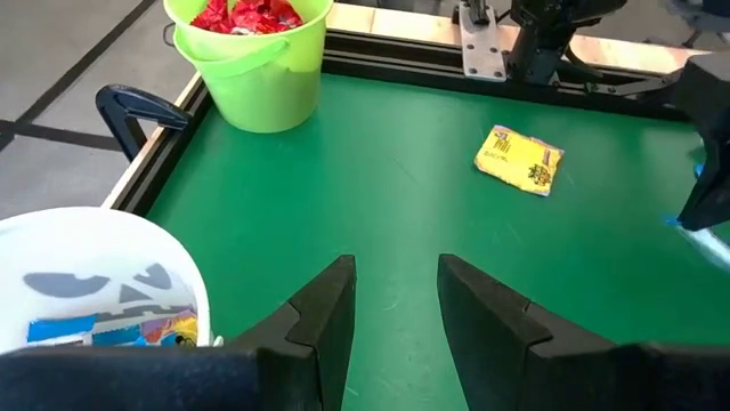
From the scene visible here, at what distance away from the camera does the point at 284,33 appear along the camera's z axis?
29.2 centimetres

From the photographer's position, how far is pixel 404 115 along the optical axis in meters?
0.42

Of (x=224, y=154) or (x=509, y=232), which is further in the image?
(x=224, y=154)

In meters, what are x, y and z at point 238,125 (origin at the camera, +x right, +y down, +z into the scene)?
(-0.133, -0.086, 0.380)

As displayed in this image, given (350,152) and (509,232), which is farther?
(350,152)

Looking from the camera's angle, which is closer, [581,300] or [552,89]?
[581,300]

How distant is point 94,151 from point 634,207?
176.3 cm

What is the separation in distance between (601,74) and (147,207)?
0.52m

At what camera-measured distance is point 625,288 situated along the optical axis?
0.30 metres

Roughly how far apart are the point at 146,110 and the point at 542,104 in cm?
43.6

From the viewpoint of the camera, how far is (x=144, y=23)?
202.1 centimetres

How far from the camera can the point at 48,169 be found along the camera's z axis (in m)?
1.40

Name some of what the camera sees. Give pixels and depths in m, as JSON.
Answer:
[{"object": "white bucket", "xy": [98, 268], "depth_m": 0.213}]

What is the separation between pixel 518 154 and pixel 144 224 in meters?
0.34

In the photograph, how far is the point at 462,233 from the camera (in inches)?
12.94

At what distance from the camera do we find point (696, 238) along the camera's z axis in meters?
0.34

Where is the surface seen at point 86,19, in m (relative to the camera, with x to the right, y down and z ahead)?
(-1.547, -1.035, 2.009)

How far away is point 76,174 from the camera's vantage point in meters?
1.39
